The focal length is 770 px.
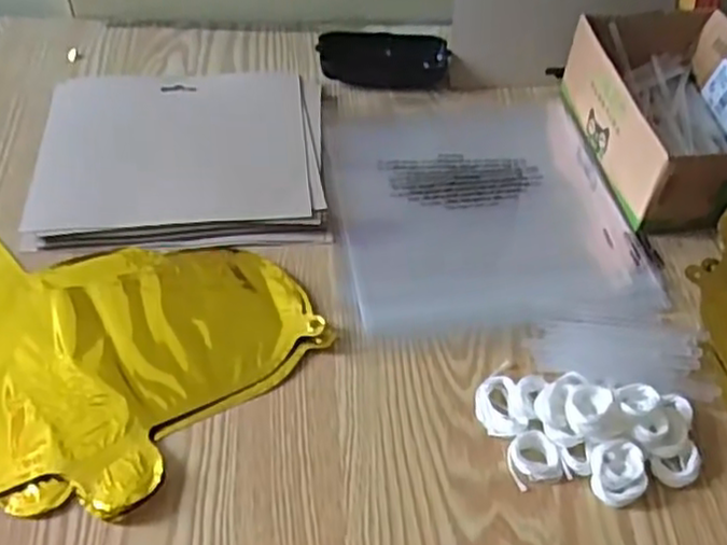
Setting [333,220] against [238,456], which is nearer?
[238,456]

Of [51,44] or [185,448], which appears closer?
[185,448]

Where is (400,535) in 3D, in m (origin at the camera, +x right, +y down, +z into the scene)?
(0.019, 0.136, 0.394)

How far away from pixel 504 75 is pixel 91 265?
38.9 cm

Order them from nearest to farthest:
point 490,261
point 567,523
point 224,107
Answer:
point 567,523 < point 490,261 < point 224,107

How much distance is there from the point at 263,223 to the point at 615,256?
24.9cm

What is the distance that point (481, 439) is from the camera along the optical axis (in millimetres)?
432

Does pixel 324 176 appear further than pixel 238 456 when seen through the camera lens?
Yes

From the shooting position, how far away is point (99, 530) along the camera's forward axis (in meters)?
0.391

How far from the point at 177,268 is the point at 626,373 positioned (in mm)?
294

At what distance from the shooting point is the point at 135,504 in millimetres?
398

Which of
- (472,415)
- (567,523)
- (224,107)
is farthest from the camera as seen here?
(224,107)

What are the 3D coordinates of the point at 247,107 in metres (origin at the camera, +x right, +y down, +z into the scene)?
(-0.096, -0.136, 0.634)

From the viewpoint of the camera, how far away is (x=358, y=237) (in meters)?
0.541

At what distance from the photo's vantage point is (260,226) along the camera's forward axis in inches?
21.39

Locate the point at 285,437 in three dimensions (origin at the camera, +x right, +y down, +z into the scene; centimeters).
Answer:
(-4.3, 9.3, 43.1)

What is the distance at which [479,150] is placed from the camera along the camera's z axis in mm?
611

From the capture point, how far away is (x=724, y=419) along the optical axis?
0.446 m

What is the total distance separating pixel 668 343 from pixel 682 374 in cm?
2.3

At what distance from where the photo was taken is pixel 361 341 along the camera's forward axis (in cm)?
47.8

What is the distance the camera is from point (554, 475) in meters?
0.416

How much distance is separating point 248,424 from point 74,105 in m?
0.326

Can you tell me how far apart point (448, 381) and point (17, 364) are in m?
0.256
